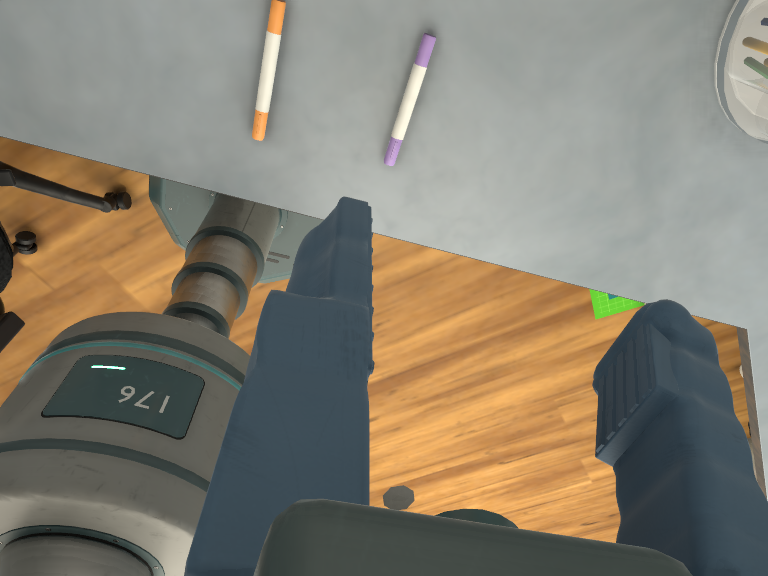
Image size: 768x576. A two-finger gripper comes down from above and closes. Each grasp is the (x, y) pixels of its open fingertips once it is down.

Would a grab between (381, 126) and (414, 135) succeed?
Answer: Yes

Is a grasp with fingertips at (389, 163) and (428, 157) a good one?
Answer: No

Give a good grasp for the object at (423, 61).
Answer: [[391, 97], [422, 107]]

